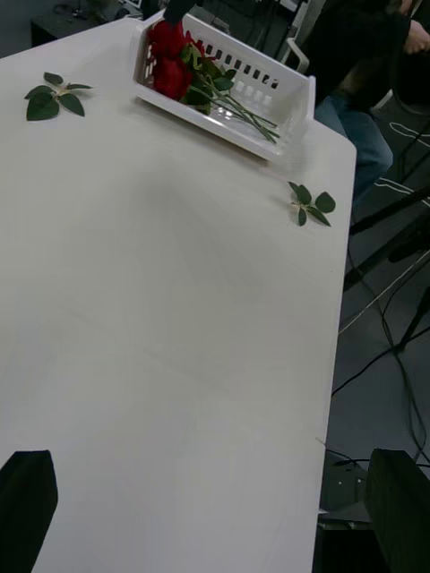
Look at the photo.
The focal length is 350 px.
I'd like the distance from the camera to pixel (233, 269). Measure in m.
That's 0.530 m.

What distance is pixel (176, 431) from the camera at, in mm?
Maybe 363 mm.

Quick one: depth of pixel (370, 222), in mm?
That's 1490 mm.

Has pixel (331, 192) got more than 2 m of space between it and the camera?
No.

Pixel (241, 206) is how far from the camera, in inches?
It's 24.8 in away.

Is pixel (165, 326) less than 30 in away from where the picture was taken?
Yes.

